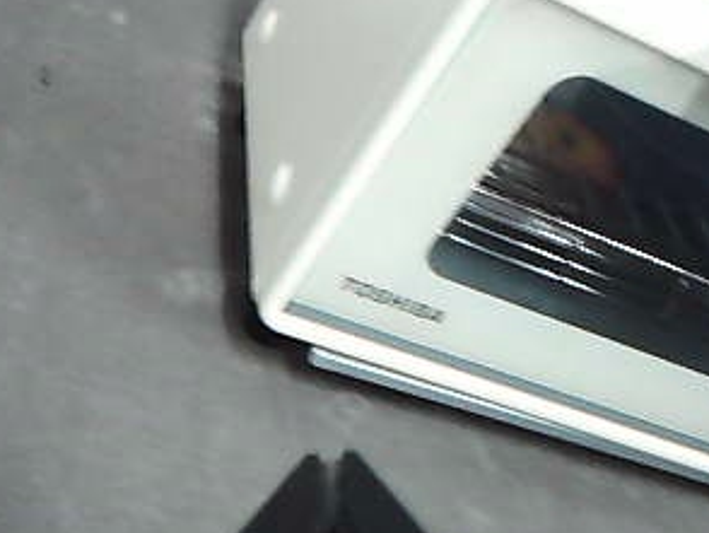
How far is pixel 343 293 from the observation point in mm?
382

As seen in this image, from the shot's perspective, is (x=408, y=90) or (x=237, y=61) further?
(x=237, y=61)

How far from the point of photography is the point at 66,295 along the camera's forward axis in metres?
0.39

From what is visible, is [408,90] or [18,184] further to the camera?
[18,184]

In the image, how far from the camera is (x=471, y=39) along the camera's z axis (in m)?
0.32

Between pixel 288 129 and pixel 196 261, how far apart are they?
6.5 cm

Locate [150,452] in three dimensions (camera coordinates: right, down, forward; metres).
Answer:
(-0.066, 0.060, 0.354)

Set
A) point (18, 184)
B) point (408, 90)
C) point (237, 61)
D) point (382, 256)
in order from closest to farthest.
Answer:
point (408, 90) → point (382, 256) → point (18, 184) → point (237, 61)

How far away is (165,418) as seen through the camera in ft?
1.21

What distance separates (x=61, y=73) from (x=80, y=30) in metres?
0.05

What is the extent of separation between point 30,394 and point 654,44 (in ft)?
0.72

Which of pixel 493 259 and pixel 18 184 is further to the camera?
pixel 18 184

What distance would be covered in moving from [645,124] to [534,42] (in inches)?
1.99

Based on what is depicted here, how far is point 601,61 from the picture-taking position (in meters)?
0.33

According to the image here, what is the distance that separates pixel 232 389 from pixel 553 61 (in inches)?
6.42

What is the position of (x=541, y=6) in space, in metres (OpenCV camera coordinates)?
(0.053, -0.075, 0.312)

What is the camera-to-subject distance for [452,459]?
16.89 inches

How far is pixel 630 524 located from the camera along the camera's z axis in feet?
1.50

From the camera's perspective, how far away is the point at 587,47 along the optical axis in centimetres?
32.2

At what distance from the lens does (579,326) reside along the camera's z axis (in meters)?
0.41

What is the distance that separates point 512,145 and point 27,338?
0.560 feet

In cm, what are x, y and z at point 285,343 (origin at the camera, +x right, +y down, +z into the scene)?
(-2.7, 3.0, 42.8)

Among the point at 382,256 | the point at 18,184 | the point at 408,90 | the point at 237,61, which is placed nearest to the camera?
the point at 408,90
